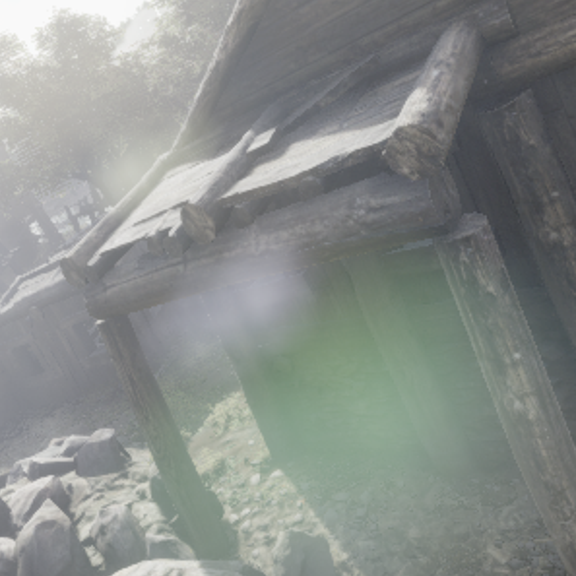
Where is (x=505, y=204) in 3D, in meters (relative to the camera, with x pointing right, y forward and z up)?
(2.17, 6.81, 0.90)

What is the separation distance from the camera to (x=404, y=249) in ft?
24.5

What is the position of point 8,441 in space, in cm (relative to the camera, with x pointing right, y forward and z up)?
(-707, 1512, -384)

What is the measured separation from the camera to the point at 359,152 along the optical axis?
503 centimetres

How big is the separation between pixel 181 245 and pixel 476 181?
3162mm

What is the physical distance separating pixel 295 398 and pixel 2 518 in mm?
4866

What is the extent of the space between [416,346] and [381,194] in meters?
3.32

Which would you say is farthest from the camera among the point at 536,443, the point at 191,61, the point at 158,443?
the point at 191,61

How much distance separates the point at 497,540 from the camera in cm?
732

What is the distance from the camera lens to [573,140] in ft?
20.5

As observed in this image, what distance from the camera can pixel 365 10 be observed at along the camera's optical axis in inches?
255

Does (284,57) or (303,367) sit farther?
(303,367)

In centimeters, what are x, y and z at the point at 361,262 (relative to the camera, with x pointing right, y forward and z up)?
(81, 754, 33)

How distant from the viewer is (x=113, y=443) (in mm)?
10676

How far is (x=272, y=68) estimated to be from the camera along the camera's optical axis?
7281 millimetres

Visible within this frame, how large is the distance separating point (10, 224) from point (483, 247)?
42699 mm

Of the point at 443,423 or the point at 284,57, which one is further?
the point at 443,423

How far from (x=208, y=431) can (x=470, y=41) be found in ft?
27.2

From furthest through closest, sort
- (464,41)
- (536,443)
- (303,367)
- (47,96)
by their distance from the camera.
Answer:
(47,96) > (303,367) > (464,41) > (536,443)

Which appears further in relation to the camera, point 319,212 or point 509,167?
point 509,167

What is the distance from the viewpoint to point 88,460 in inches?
410

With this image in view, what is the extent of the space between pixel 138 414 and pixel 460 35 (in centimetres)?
560

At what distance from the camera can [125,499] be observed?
9547 mm
